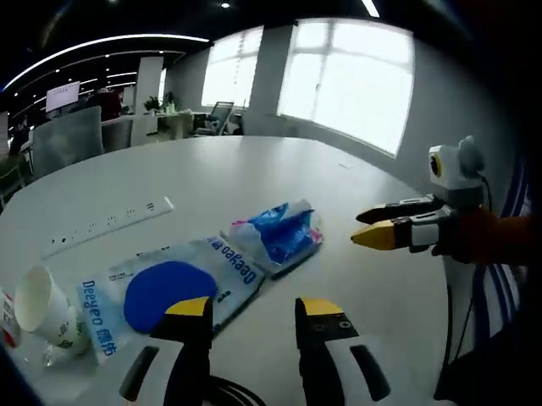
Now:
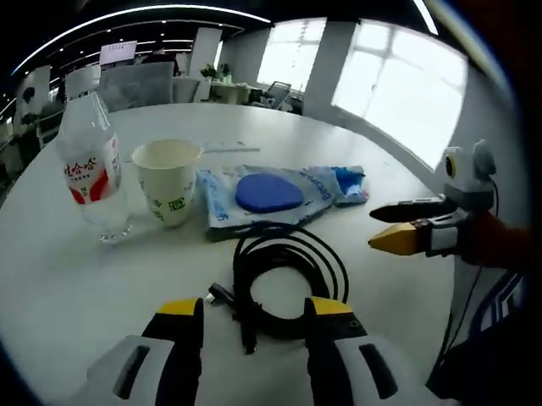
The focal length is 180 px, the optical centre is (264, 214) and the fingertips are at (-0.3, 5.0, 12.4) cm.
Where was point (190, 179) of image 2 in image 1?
[65, 320]
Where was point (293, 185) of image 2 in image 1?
[200, 271]
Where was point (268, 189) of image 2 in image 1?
[164, 289]
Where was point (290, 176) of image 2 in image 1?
[198, 253]
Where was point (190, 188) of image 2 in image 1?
[65, 329]
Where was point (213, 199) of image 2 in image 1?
[96, 329]
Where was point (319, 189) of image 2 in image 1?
[238, 267]
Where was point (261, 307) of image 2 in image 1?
out of view
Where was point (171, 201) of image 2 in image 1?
[59, 344]
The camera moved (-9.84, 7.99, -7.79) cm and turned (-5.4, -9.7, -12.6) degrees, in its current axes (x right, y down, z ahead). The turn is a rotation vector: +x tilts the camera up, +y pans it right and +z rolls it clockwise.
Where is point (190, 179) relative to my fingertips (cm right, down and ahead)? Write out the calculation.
Same point in image 1: (65, 320)
Lens distortion: too large to triangulate
Depth by eye ≈ 16.7 cm
Right of the camera ≈ -7.5 cm
Down from the camera ≈ -3.5 cm
Offset = (right, down, depth) - fingertips = (-7.5, -3.5, 16.7) - (-0.3, 5.0, 12.4) = (-7.2, -8.5, 4.3) cm
Between the fingers? no
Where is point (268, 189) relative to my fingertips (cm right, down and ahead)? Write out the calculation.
Same point in image 1: (164, 289)
Lens distortion: too large to triangulate
Depth by eye ≈ 25.4 cm
Right of the camera = (x - centre x) × depth / focal length = (268 - 264) × 25.4 / 180 = 0.6 cm
Down from the camera = (y - centre y) × depth / focal length = (189 - 214) × 25.4 / 180 = -3.5 cm
Offset = (right, down, depth) - fingertips = (0.6, -3.5, 25.4) - (-0.3, 5.0, 12.4) = (0.9, -8.5, 13.0) cm
Between the fingers? no
